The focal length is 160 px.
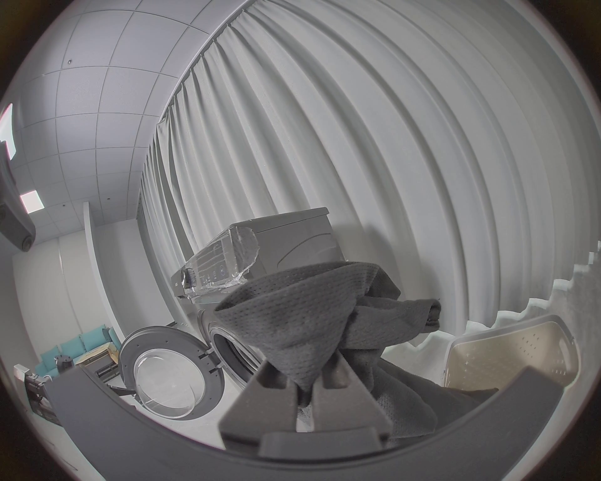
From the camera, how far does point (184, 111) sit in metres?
1.166

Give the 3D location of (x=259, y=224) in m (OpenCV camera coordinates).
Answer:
(-0.077, -0.027, 0.294)

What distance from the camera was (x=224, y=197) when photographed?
3.670 ft

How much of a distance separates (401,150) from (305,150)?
43.0 cm

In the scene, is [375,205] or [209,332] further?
[375,205]

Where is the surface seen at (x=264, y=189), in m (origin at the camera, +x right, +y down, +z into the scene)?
(-0.227, -0.302, 0.950)

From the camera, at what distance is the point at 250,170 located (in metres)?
0.934

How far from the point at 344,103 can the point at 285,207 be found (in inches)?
23.14

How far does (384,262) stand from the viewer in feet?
2.287

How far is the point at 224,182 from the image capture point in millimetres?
1035

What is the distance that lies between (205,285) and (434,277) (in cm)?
88.5

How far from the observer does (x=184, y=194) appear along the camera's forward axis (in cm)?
130.9

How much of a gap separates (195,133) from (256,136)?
2.677 feet

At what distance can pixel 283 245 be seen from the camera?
13.23 inches

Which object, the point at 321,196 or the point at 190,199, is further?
the point at 190,199

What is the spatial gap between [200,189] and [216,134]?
0.467m

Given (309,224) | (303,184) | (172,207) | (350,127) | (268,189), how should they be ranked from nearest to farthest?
(309,224), (350,127), (303,184), (268,189), (172,207)

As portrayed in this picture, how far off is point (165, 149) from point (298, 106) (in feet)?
5.464

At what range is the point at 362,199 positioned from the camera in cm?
67.6

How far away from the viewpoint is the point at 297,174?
0.828m

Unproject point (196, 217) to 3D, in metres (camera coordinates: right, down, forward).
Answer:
(-0.941, -0.196, 1.299)

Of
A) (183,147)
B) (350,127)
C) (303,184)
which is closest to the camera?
(350,127)

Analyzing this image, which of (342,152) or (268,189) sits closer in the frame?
(342,152)
